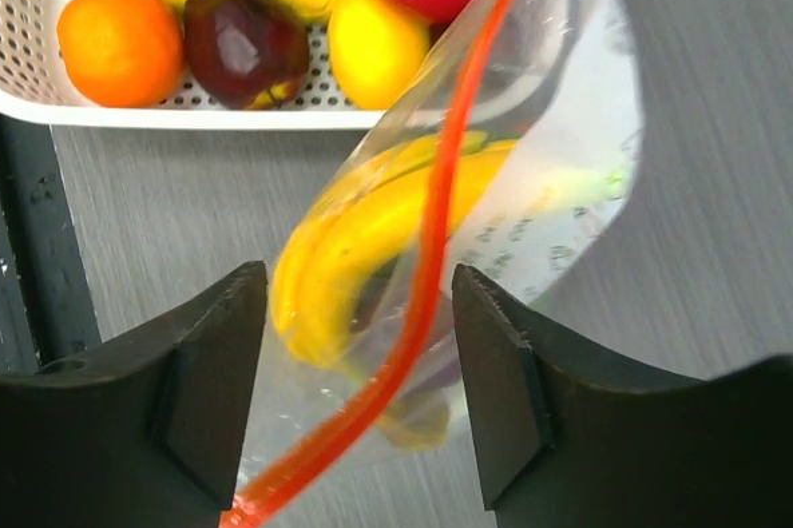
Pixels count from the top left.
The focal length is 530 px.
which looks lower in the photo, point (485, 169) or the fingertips The fingertips are lower in the photo.
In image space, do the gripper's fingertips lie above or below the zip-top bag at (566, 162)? The gripper's fingertips appear below the zip-top bag at (566, 162) in the 2D image.
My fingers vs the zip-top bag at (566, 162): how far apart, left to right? That's 7.2cm to the right.
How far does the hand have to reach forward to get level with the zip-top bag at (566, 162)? 5.0cm more.
